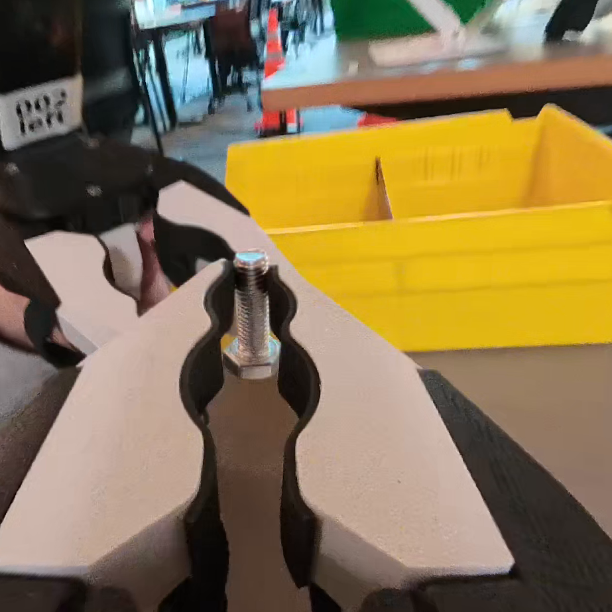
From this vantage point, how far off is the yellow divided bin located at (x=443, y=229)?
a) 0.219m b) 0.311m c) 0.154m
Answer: b
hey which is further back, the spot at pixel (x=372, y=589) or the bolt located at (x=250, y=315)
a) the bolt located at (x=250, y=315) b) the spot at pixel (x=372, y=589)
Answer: a
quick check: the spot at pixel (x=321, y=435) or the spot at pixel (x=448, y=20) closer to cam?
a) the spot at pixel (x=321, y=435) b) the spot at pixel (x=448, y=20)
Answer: a
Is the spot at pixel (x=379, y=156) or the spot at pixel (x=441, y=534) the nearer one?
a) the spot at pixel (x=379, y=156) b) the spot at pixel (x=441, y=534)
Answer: b
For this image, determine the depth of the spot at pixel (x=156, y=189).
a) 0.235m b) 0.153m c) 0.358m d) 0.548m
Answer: a
